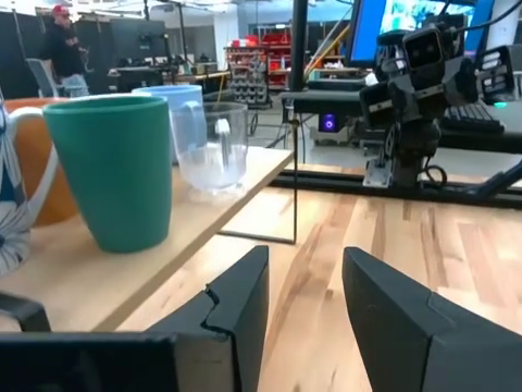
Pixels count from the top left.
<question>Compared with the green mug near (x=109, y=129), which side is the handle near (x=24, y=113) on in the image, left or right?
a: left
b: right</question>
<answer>a</answer>
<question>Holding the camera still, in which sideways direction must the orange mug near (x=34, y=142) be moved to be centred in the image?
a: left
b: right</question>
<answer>b</answer>
